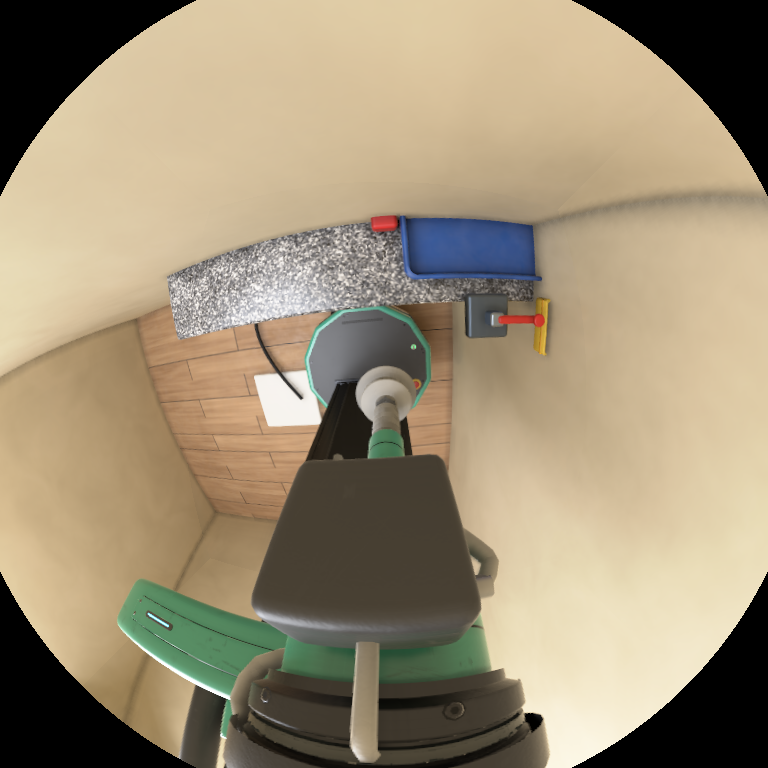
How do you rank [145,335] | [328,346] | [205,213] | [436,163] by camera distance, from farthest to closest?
[145,335]
[328,346]
[205,213]
[436,163]

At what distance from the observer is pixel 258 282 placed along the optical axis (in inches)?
18.65

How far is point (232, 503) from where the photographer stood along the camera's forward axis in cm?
181.0

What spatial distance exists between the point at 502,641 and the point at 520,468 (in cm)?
69.5

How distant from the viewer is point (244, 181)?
16.7cm

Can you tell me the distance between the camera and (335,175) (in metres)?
0.204

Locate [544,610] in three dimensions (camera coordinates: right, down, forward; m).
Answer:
(0.387, 0.546, 0.360)

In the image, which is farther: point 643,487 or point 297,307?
point 297,307

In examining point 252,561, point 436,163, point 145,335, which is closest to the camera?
point 436,163

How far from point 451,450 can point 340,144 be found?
1554mm

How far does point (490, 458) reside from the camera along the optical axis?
840 mm

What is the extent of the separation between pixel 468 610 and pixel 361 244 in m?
0.526

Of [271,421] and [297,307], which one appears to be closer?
[297,307]

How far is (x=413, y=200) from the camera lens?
31.3 cm

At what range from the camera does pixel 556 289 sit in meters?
0.393

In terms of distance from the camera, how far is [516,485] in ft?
2.047

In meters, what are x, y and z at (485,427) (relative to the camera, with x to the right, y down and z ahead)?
(0.373, 0.160, 0.889)

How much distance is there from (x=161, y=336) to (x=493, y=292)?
187.5 centimetres

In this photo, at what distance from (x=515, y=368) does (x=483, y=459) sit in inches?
17.57

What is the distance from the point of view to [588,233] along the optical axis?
10.42 inches

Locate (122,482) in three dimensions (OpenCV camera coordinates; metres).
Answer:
(-1.675, 0.631, 0.945)

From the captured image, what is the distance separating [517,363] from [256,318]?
64.1 centimetres

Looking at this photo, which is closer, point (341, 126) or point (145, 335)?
point (341, 126)
